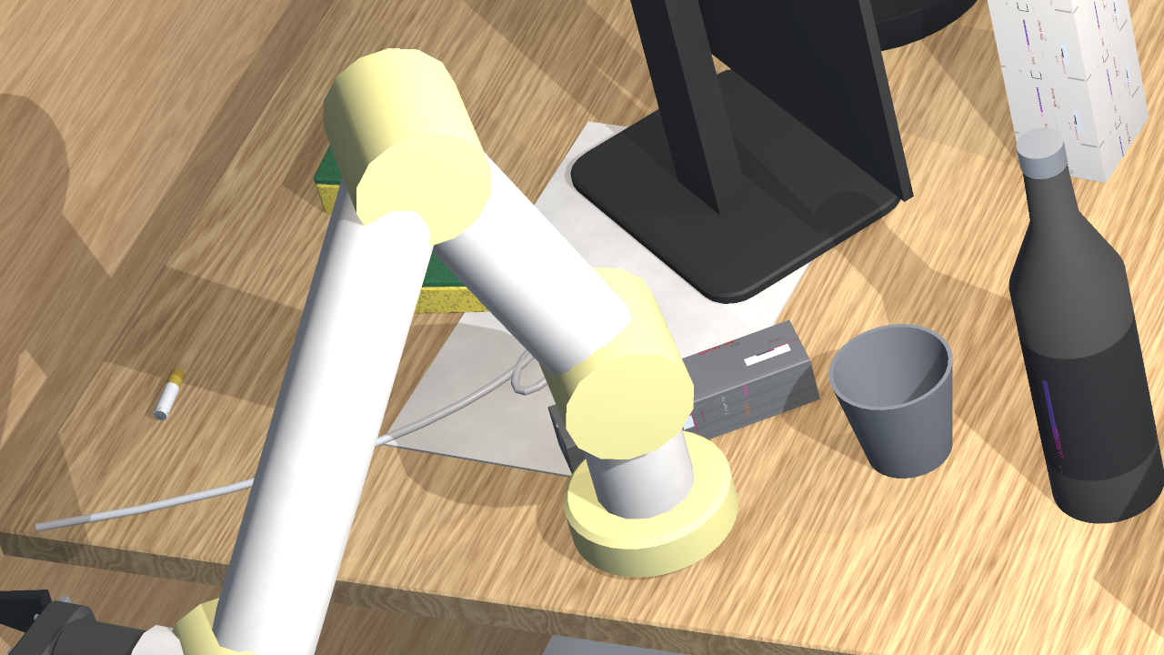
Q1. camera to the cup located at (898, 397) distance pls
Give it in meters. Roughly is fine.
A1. 3.5m.

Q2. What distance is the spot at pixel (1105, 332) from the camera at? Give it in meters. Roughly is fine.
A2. 3.3m.

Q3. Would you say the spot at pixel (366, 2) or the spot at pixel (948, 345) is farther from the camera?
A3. The spot at pixel (366, 2).

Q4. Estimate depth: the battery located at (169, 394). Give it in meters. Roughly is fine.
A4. 3.6m.

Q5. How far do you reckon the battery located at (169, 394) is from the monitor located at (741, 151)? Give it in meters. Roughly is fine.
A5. 0.5m.

